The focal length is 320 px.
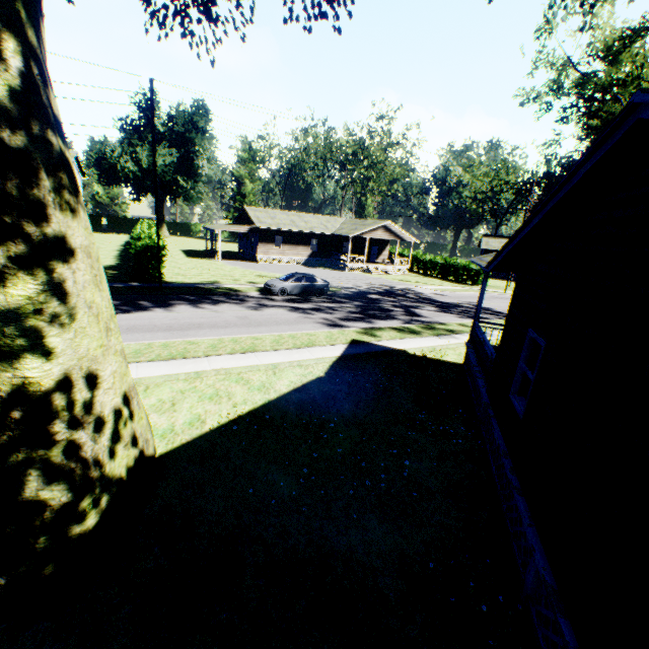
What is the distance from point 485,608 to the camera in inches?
188

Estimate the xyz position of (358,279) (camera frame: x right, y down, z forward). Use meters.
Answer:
(3.78, -5.01, 36.06)

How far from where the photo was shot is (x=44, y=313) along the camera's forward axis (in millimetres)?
4391

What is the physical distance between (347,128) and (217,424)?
8252 centimetres

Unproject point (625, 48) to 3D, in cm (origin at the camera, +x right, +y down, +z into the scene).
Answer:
(1422, -1307, 1534)

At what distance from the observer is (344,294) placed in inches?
1051

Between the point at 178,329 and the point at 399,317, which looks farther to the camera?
the point at 399,317

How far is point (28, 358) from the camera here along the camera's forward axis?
429 centimetres

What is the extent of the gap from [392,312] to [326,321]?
599 centimetres

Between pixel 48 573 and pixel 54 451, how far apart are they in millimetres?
1541

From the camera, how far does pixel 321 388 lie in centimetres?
1081

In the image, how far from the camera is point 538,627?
14.8 ft

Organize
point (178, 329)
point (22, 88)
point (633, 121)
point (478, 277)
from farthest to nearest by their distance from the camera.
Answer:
point (478, 277)
point (178, 329)
point (22, 88)
point (633, 121)

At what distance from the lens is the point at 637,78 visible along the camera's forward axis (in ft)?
51.9

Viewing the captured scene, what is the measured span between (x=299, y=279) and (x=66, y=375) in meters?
19.7

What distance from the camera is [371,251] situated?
47969 mm

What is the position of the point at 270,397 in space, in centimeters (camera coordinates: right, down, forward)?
(-167, 223, 998)

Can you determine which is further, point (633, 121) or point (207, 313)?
point (207, 313)

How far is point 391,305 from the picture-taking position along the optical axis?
24.4 meters

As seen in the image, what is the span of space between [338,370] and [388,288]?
2086cm

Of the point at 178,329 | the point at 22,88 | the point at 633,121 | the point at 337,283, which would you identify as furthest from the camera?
the point at 337,283

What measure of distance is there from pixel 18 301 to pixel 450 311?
960 inches

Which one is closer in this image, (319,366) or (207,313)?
(319,366)
